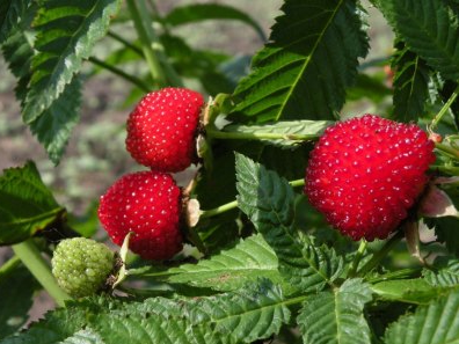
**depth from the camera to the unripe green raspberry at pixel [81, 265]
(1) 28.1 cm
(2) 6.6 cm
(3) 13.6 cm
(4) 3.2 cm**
1

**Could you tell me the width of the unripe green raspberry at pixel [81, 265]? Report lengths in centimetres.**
1.2 cm

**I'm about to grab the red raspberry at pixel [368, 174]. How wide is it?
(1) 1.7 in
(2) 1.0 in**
2

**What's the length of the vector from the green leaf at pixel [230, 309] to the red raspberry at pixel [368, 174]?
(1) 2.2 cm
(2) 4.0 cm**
2

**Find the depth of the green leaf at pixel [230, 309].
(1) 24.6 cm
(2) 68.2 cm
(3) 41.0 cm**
1

